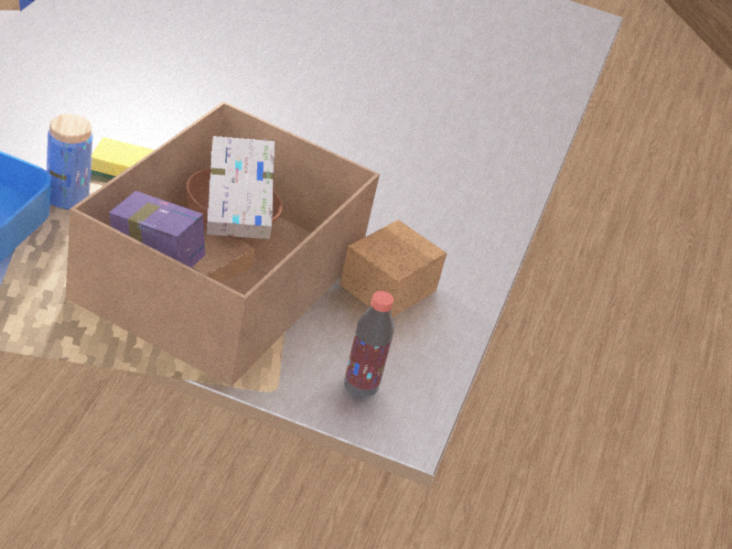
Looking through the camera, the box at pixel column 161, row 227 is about 1.85 m away.
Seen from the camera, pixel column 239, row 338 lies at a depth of 1.83 m.
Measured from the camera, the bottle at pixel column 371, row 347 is 1.86 m away.
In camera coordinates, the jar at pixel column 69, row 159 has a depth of 2.07 m.
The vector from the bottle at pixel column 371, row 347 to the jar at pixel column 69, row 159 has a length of 0.59 m.
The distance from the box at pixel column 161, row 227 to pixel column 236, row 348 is 0.20 m.
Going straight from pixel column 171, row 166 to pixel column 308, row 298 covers 0.31 m.
